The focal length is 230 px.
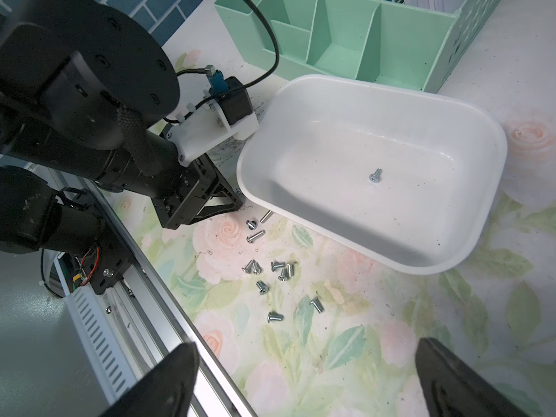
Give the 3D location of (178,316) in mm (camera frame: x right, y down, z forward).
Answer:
(-130, 134, 320)

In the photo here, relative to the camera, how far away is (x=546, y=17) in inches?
10.60

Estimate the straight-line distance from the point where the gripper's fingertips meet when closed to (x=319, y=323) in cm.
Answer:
17.6

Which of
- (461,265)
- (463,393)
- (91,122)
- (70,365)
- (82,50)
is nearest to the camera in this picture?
(463,393)

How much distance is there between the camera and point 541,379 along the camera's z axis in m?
0.173

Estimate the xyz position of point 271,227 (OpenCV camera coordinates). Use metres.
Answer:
(-0.007, 0.024, 0.312)

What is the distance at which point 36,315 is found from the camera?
1.352 ft

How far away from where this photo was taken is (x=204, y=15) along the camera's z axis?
1.777 ft

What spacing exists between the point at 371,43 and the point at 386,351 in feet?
1.052

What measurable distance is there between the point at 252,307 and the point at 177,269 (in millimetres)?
129

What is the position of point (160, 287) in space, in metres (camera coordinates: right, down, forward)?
(-0.164, 0.105, 0.345)

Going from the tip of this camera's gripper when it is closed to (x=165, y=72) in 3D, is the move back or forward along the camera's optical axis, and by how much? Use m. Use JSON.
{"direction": "forward", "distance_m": 0.064}

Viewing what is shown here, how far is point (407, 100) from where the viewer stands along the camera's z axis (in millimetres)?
237

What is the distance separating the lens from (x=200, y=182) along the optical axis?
242mm

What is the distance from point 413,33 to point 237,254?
1.050 ft

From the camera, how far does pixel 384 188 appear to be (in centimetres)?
27.2

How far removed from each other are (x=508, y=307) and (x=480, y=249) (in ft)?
0.173

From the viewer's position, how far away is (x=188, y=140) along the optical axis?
0.760 feet

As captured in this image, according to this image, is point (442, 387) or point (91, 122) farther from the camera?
point (91, 122)

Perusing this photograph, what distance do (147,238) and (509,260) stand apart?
462 mm

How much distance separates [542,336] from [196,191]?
0.341 metres

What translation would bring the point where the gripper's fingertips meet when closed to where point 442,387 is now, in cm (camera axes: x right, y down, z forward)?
(4.5, 0.2, -2.2)

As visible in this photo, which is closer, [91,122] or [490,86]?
[91,122]

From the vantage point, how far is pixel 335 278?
262 millimetres

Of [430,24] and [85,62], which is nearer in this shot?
[85,62]

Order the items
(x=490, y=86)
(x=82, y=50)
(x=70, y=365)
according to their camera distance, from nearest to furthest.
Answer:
1. (x=82, y=50)
2. (x=490, y=86)
3. (x=70, y=365)

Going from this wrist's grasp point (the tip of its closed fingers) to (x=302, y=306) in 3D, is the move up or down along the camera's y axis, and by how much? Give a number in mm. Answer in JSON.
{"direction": "down", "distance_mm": 52}
